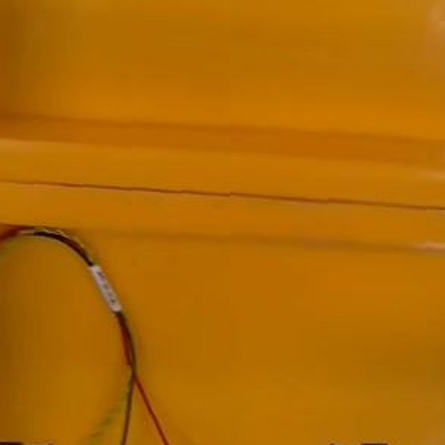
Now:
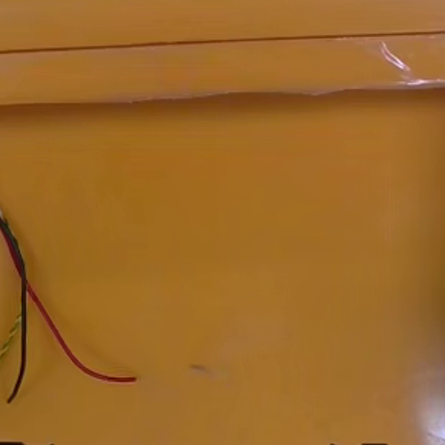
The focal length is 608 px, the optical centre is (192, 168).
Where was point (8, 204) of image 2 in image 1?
[129, 300]
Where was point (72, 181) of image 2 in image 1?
[188, 287]
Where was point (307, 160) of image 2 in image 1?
[396, 292]
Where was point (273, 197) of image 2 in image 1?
[362, 321]
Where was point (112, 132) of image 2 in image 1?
[230, 249]
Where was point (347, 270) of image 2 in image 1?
[420, 394]
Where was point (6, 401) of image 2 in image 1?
out of view
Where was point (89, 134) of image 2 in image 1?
[210, 248]
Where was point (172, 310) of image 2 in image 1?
[259, 411]
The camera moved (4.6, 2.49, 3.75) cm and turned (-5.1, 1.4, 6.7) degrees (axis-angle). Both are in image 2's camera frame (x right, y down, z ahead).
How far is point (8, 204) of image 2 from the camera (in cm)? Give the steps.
Same point in image 1: (129, 300)
Lens distortion: small
Corrected for the turn = (129, 300) rotated by (5.1, -1.4, -6.7) degrees = (128, 252)
Parallax in x = 128 - 8 = 120 px
Pixels from centre = 128 - 192 = -64 px
Depth = (focal length * move right - pixels from centre * move ahead) / parallax = (608 * 4.6 - (-64) * 3.75) / 120 = (2796.8 - (-240)) / 120 = 3036.8 / 120 = 25.3 cm
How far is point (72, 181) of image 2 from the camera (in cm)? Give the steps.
Same point in image 1: (188, 287)
Lens distortion: small
Corrected for the turn = (188, 287) rotated by (5.1, -1.4, -6.7) degrees = (184, 232)
Parallax in x = 184 - 72 = 112 px
Pixels from centre = 184 - 192 = -8 px
Depth = (focal length * move right - pixels from centre * move ahead) / parallax = (608 * 4.6 - (-8) * 3.75) / 112 = (2796.8 - (-30)) / 112 = 2826.8 / 112 = 25.2 cm
